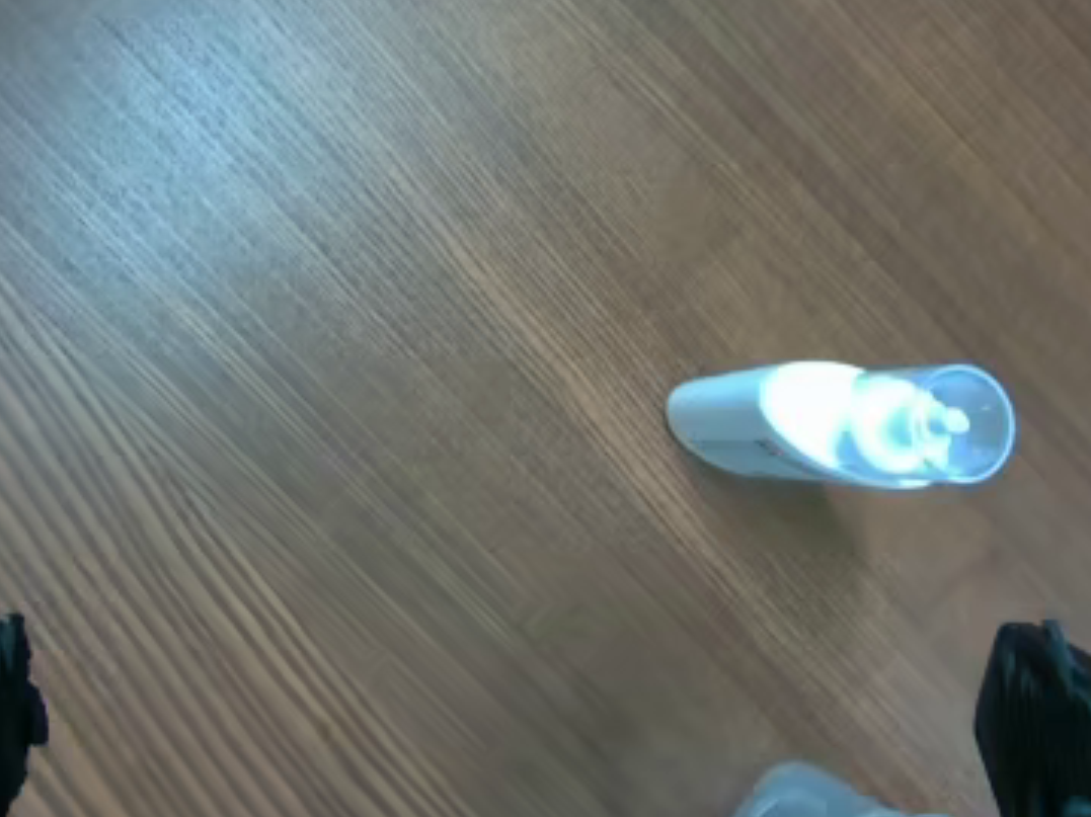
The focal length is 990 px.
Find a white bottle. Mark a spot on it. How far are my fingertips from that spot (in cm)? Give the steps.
Where the fingertips would meet: at (504, 673), depth ≈ 9.5 cm
White bottle: at (819, 417), depth ≈ 28.2 cm
Forward = object depth − fingertip depth = 28.2 − 9.5 = 18.7 cm
Right of the fingertips ≈ 8.8 cm
Down from the fingertips ≈ -0.7 cm
Straight-line distance = √(forward² + right² + down²) = √(18.7² + 8.8² + (-0.7)²) = 20.7 cm
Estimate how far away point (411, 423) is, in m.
0.360
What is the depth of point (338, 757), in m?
0.342
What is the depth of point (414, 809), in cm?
34.4
